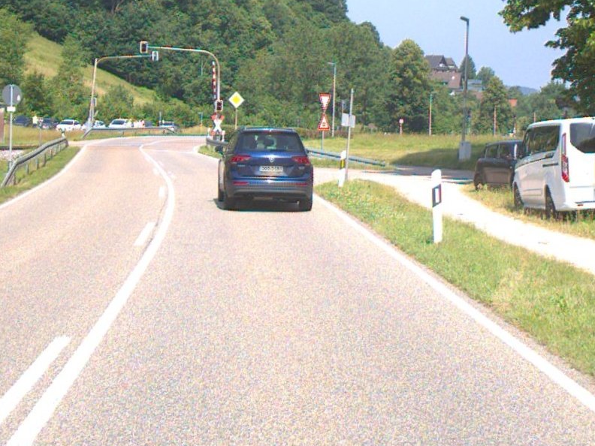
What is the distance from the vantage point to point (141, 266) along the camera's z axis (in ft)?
47.7

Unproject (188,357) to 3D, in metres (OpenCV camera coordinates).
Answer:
(-0.77, 0.90, 8.66)

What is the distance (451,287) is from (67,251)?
592cm

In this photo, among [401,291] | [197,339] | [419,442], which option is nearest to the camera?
[419,442]

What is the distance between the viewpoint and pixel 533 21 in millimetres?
41942

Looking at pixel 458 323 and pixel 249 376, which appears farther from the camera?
pixel 458 323

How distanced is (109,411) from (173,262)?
26.9ft

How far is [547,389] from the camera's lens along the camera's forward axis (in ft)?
25.5

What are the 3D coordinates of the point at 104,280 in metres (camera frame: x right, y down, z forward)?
(-2.10, 0.59, 13.18)

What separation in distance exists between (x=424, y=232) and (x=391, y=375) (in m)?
10.1

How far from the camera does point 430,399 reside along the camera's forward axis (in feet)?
24.2

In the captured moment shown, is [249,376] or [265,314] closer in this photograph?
[249,376]

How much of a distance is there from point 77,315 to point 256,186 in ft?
42.6

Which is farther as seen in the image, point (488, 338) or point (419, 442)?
point (488, 338)

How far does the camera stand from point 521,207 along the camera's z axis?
2606cm

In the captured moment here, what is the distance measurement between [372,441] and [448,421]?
28.9 inches

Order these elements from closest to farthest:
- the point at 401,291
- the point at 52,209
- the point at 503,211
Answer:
the point at 401,291 → the point at 52,209 → the point at 503,211

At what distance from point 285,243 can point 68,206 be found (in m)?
8.84

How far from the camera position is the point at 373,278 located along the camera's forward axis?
13809mm

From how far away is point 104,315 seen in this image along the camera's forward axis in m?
10.6

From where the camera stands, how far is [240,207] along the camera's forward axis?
1012 inches

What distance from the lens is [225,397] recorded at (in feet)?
24.2

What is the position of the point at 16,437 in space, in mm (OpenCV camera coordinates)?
(-1444, 1046, 6300)
